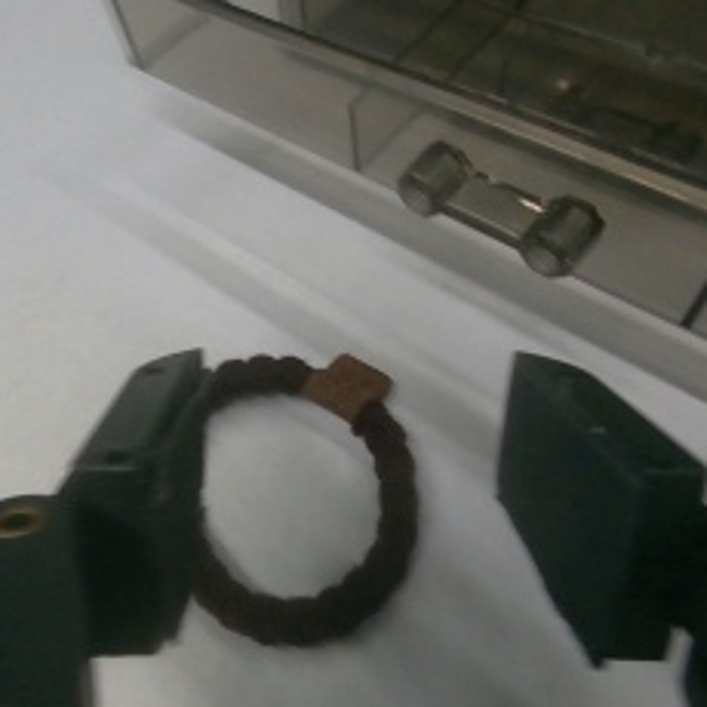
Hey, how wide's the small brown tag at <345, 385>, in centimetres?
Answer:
1.4
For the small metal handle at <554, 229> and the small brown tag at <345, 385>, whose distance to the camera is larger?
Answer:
small brown tag
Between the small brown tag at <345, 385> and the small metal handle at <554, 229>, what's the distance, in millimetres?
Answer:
58
